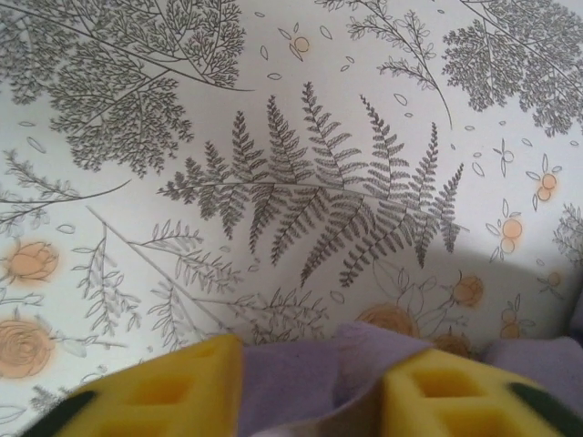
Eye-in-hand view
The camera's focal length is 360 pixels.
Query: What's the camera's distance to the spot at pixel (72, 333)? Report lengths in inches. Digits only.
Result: 6.4
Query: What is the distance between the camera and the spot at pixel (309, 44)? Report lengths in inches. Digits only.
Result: 7.0
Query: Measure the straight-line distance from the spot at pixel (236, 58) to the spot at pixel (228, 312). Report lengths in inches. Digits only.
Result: 4.9
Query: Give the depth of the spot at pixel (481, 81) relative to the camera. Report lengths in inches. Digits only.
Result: 7.7
